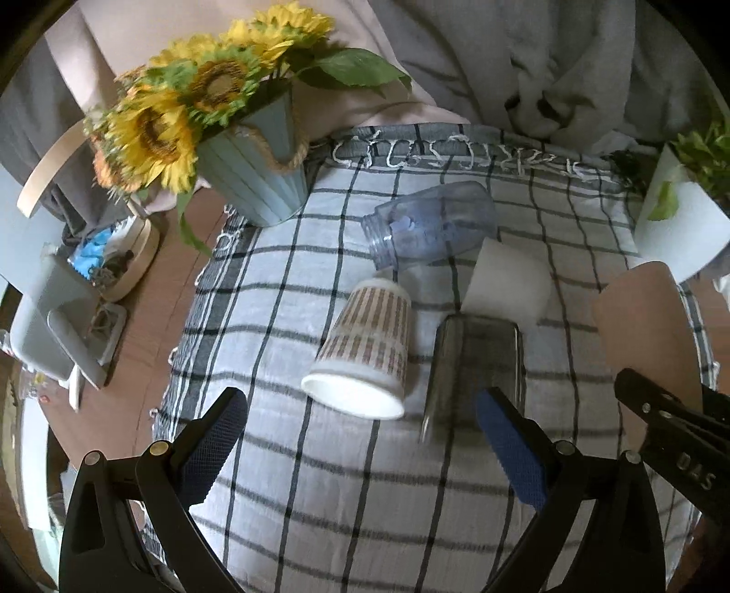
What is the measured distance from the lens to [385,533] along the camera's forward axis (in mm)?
172

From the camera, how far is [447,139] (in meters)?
0.325

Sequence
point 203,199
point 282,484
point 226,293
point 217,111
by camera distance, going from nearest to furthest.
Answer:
point 217,111, point 282,484, point 226,293, point 203,199

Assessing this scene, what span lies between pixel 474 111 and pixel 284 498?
0.529 metres

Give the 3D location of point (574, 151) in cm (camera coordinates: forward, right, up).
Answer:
(27.4, 31.4, 23.4)

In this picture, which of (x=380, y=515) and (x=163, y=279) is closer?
(x=380, y=515)

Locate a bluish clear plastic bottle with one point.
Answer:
[429,228]

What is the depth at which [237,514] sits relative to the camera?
0.193 metres

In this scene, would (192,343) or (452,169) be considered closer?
(192,343)

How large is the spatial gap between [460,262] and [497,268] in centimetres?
8.7

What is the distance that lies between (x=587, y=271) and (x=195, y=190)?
0.680 m

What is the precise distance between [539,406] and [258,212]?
37.8 centimetres

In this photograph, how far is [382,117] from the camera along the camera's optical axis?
34.7 cm

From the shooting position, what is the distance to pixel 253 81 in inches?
5.38

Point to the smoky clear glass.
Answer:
(475, 361)

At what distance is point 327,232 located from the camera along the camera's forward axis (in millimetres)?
328

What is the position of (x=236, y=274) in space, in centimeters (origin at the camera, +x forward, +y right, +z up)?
(32.6, -15.8, 4.4)

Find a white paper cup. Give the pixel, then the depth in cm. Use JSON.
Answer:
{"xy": [507, 283], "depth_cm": 19.1}

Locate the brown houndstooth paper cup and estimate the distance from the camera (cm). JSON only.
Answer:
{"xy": [365, 351], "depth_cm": 17.9}

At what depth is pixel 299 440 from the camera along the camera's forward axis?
22.2 cm

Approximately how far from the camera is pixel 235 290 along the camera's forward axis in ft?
1.034
